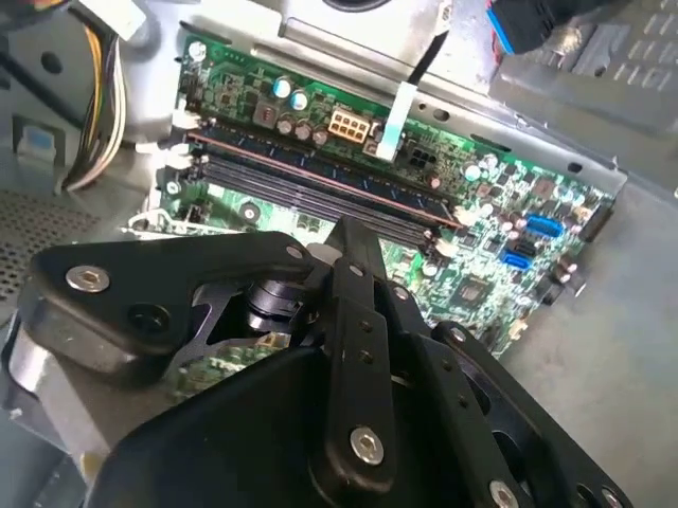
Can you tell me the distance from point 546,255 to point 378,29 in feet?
0.529

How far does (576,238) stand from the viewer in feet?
0.802

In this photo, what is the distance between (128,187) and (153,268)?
0.620ft

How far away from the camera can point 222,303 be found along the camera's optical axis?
0.098m

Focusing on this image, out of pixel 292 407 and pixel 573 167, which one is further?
pixel 573 167

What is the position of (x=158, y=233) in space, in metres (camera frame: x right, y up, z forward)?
(-0.104, 0.012, 0.241)

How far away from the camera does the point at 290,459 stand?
0.063 meters

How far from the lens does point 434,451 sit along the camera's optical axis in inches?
2.87

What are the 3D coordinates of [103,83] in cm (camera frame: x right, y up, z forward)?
(-11.5, 8.4, 20.4)

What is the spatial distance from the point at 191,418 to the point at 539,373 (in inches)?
10.57

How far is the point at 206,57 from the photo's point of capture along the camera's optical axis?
20.1 centimetres

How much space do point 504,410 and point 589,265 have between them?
0.610ft

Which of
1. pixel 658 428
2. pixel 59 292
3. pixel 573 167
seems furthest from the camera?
pixel 573 167

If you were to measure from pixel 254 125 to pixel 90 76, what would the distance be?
0.284 feet

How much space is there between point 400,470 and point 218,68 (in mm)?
196

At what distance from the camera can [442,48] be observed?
21.1cm

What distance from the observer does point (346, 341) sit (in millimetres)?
84

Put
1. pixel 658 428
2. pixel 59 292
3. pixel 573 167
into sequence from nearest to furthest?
pixel 59 292 → pixel 658 428 → pixel 573 167

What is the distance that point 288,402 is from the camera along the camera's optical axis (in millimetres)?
73

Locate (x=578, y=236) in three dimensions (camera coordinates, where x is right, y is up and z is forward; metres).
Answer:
(0.141, 0.010, 0.244)

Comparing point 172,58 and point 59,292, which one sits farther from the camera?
point 172,58

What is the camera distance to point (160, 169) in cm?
22.6

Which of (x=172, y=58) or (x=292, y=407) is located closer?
(x=292, y=407)
